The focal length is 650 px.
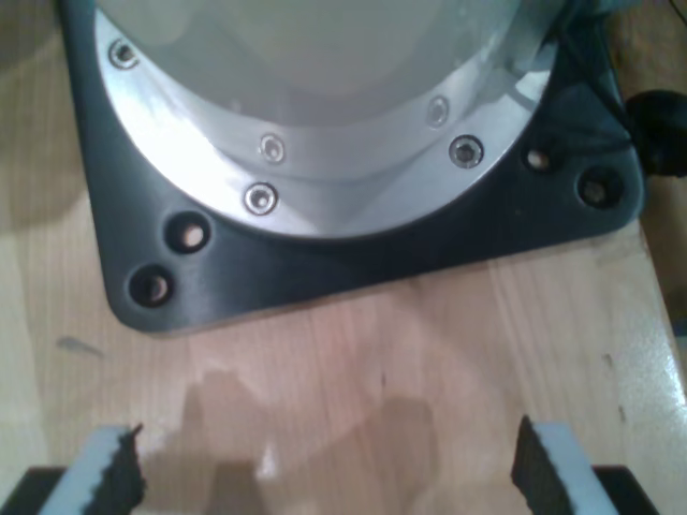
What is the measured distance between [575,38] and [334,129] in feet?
0.277

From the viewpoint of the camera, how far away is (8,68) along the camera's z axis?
0.192m

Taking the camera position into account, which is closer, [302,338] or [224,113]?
[224,113]

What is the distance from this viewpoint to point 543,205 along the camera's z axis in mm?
177

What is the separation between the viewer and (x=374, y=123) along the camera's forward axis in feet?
0.458

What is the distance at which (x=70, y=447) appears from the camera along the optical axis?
177 mm

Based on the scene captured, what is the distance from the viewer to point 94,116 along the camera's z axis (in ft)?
0.600

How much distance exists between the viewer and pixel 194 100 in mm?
144

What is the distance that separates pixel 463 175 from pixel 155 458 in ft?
0.362

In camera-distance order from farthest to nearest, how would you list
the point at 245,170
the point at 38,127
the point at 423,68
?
the point at 38,127, the point at 245,170, the point at 423,68

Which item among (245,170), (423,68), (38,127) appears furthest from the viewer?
(38,127)

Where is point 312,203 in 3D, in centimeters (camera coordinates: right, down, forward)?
(-0.8, -1.5, 16.7)

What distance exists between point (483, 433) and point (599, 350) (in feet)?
0.125

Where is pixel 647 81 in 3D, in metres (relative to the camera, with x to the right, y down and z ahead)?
(0.086, -0.051, 0.186)

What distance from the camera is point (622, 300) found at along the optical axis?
177mm

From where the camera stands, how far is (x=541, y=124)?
180 mm

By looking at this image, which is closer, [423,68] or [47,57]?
[423,68]

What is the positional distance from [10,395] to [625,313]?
0.550 ft

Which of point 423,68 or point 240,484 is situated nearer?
point 423,68

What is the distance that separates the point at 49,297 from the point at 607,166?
0.514 ft

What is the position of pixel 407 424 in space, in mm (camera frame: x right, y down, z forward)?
(17, 43, 175)

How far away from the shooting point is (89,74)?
0.601 ft

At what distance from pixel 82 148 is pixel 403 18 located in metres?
0.114
